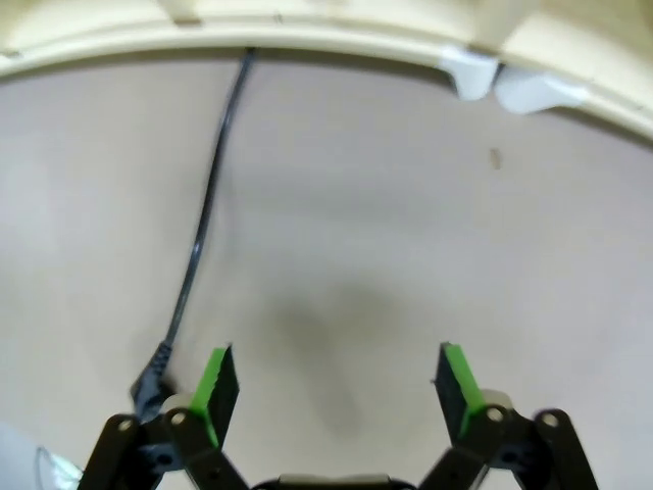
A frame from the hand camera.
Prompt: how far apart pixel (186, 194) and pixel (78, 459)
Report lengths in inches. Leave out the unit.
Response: 12.2

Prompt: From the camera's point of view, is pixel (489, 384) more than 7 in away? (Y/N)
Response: Y

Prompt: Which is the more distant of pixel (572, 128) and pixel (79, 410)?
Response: pixel (79, 410)

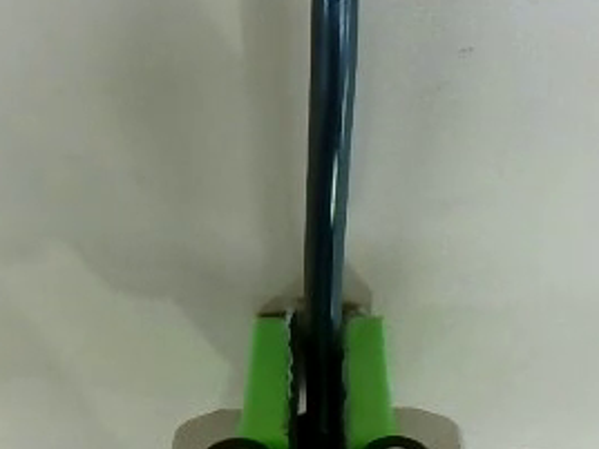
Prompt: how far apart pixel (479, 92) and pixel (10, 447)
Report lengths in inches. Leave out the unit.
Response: 4.9

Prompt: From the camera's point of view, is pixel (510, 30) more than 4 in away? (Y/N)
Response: Y

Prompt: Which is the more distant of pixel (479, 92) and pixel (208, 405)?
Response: pixel (208, 405)

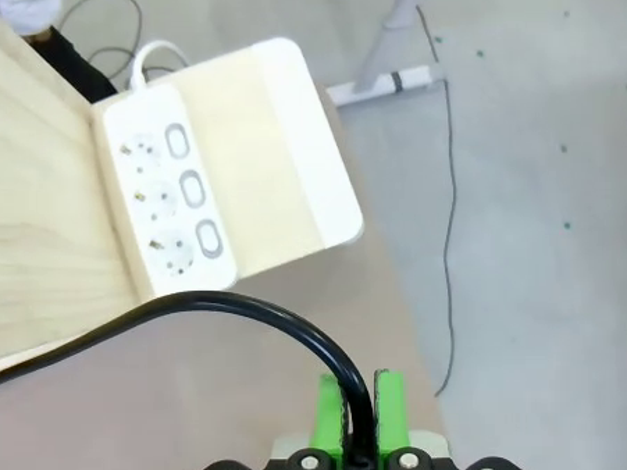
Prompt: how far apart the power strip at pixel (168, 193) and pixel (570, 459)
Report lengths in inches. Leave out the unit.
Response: 62.0

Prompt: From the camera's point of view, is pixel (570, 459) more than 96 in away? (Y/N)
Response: N

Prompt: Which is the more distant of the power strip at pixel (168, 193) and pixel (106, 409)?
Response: pixel (106, 409)

